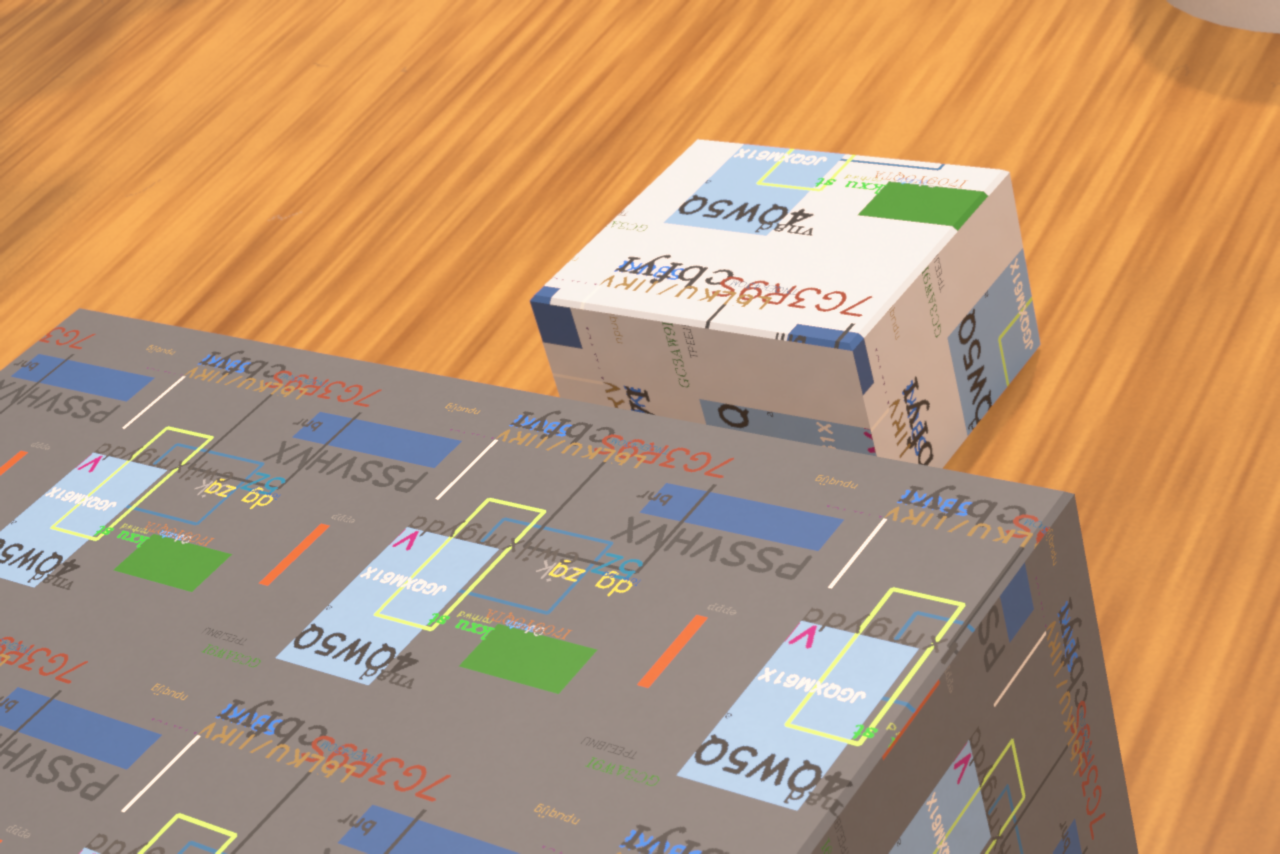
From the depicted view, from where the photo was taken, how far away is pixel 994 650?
259mm

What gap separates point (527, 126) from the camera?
0.524 m

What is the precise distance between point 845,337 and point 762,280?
0.025 metres

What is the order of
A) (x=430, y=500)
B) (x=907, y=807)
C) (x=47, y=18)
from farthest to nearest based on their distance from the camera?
(x=47, y=18) → (x=430, y=500) → (x=907, y=807)

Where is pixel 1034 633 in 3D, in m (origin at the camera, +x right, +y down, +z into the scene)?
(0.044, 0.023, 0.267)

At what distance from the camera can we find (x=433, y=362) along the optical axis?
45.1 cm

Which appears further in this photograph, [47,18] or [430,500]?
[47,18]

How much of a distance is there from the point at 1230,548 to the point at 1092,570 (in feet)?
0.067

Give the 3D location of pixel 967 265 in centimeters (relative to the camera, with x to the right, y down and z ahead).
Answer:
(5.2, -2.6, 38.0)

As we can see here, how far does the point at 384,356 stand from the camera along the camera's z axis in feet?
1.501

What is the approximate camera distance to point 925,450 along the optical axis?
378mm

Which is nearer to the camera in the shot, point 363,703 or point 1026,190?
point 363,703

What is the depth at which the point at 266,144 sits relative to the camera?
0.550 metres

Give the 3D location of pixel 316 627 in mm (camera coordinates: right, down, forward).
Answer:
(-38, 24, 283)

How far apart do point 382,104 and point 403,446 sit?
0.255 metres

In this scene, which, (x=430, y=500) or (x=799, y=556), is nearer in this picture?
(x=799, y=556)

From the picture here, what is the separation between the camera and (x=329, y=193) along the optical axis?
1.709 feet

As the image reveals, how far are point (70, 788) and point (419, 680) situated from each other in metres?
0.041

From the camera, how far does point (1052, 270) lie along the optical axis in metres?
0.425

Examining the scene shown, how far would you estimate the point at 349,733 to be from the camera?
265mm

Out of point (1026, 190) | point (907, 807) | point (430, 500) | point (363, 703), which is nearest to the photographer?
point (907, 807)

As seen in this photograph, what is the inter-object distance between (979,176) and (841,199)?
2.3 cm
